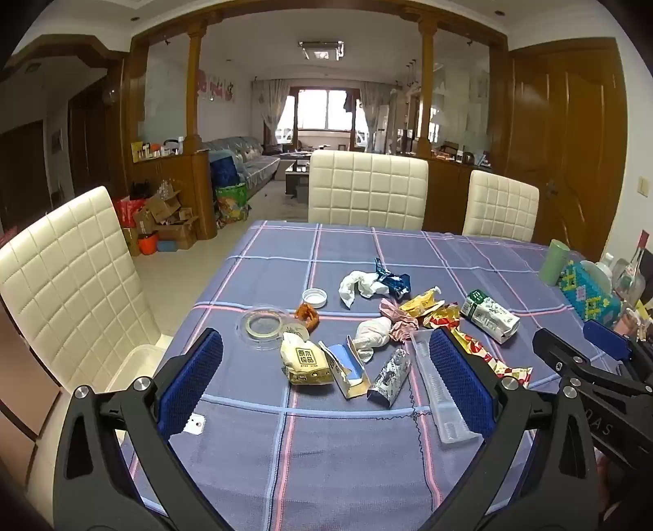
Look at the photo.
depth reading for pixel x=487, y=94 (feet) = 5.6
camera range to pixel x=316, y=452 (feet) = 0.7
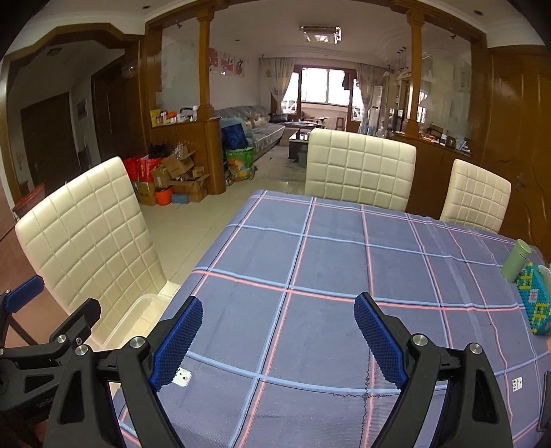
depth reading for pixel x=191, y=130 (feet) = 6.8
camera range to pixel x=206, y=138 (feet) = 6.9
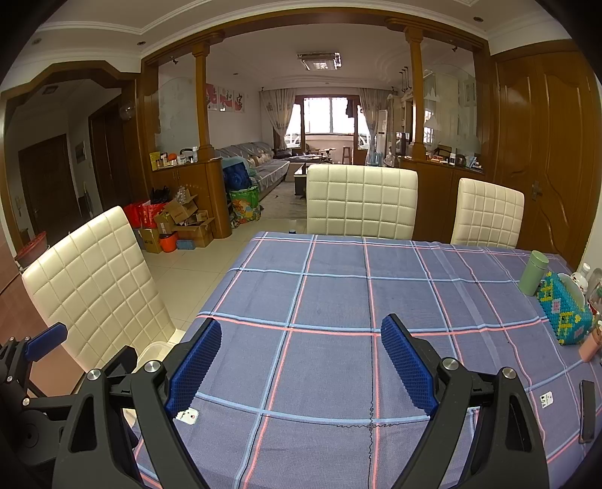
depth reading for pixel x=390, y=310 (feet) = 1.4
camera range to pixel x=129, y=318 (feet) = 1.8
